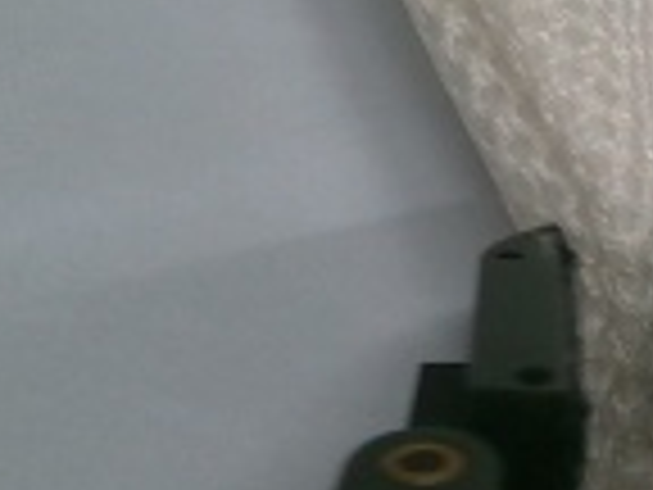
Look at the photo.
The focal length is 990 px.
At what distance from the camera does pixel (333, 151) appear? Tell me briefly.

Looks like 5.3 inches.

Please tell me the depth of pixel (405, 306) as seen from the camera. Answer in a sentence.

It's about 5.2 inches away.

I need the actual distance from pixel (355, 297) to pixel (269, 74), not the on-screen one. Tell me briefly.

Roughly 1.3 inches.

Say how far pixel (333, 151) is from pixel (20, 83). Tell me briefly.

About 1.5 inches.

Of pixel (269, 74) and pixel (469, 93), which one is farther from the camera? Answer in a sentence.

Pixel (269, 74) is the more distant one.

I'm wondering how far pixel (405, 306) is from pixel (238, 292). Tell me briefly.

Straight line: 0.8 inches.

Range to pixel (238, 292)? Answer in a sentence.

I'd say 5.0 inches.

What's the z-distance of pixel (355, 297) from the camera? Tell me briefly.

Approximately 5.1 inches.

